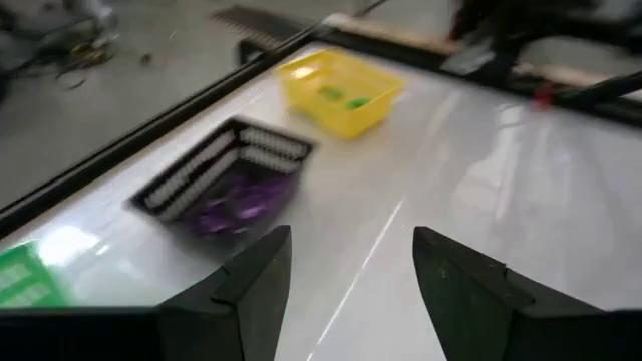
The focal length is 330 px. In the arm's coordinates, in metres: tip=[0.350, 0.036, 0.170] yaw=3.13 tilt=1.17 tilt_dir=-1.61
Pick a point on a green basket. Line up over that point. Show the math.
Green basket: at (30, 290)
Where the gripper would land: below the picture
Error right in the picture ≈ -0.230 m
Error up in the picture ≈ 0.059 m
Picture right, in the arm's axes = (cos(yaw), sin(yaw)) = (cos(3.13), sin(3.13)) = (-1.000, 0.012)
Picture up, in the arm's axes = (-sin(yaw), cos(yaw)) = (-0.012, -1.000)
Move = error right × picture right + error up × picture up = -0.230 × (-1.000, 0.012) + 0.059 × (-0.012, -1.000) = (0.229, -0.062) m
New position = tip + move = (0.350, 0.036) + (0.229, -0.062) = (0.579, -0.026) m
Distance to move = √(0.229² + (-0.062)²) = 0.237 m
Lined up before the move (within 0.02 m)? 0.237 ≥ 0.02, so no
